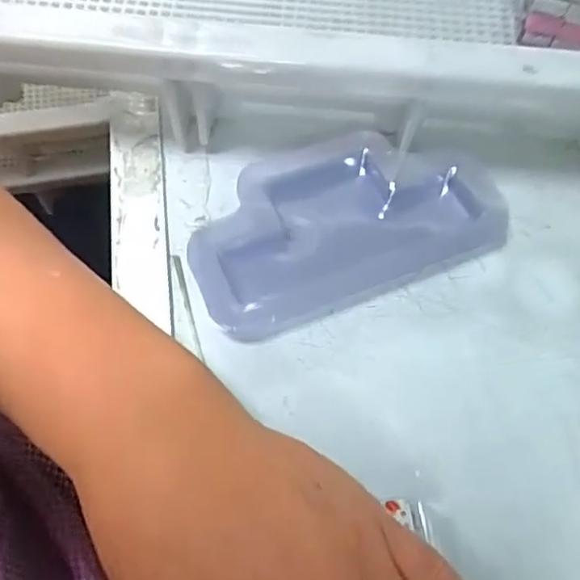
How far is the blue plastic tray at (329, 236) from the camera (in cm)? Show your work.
Edge pixels: (193, 276), (481, 166)
Real size ≈ 13.8 cm
Apparent size = sqrt((481 - 193)^2 + (276 - 166)^2) = 308 px
Focal length ≈ 620 px
Distance from the camera = focal length * real size / apparent size = 620 * 13.8 / 308 = 27.8 cm
